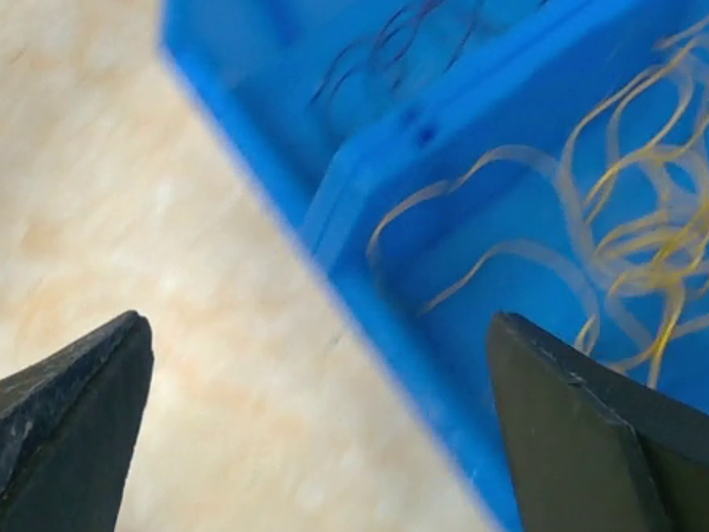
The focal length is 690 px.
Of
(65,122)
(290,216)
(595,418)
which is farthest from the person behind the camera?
(65,122)

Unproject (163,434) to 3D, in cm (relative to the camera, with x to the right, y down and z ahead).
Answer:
(-10.0, 8.8, 36.2)

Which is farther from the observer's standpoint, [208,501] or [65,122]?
[65,122]

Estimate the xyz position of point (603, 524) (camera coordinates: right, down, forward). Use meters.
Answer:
(0.032, 0.033, 0.090)

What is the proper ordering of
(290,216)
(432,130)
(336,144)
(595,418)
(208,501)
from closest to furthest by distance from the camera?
(595,418) < (432,130) < (290,216) < (208,501) < (336,144)

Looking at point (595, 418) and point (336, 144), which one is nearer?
point (595, 418)

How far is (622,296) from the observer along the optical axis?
0.34 meters

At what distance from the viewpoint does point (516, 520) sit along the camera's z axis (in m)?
0.28

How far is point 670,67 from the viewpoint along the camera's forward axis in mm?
325

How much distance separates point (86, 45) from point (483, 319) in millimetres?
309

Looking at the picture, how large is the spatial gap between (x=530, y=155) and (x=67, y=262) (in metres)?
0.27

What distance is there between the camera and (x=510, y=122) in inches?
11.27

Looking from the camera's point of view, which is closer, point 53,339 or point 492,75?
point 492,75

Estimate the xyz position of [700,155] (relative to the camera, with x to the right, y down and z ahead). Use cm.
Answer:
(17.7, -5.7, 35.0)

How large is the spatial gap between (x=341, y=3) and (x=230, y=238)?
0.505 ft

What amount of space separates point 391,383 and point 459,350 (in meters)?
0.04

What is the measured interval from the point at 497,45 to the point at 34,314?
295mm

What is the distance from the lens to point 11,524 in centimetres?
8.4

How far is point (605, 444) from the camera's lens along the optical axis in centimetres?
8.9

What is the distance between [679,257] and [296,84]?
0.746 feet

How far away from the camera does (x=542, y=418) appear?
11.4 centimetres

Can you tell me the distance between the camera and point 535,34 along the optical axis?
0.872 feet

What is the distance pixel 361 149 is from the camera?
26.4cm
